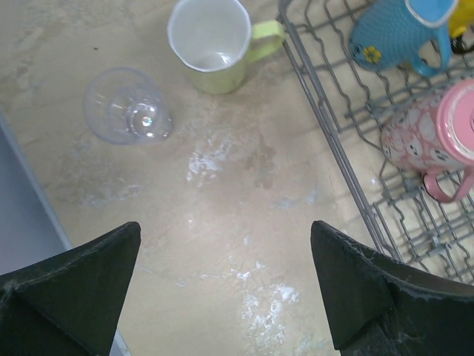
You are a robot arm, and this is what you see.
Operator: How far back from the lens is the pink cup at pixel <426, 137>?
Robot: 0.291 m.
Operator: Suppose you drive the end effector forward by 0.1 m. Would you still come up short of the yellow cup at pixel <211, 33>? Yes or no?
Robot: Yes.
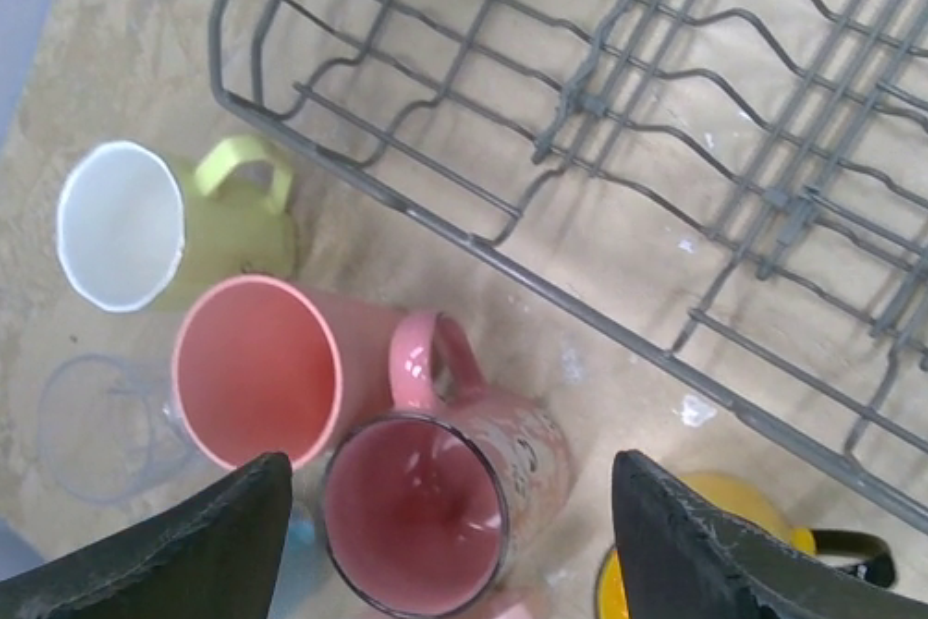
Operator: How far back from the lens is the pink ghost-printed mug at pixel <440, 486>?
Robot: 0.394 m.
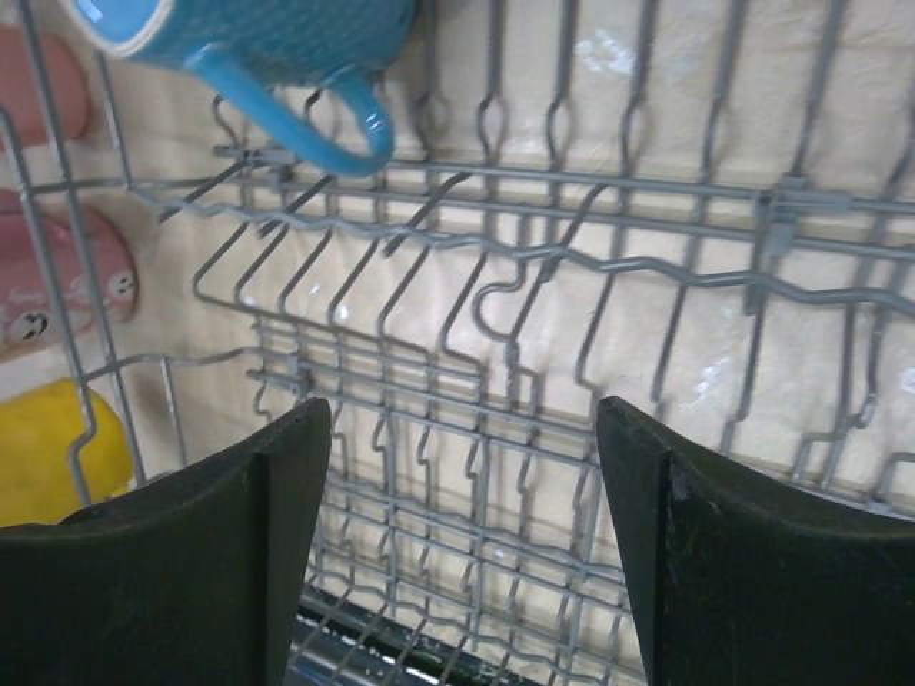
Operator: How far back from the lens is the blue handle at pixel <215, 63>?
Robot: 0.169 m.
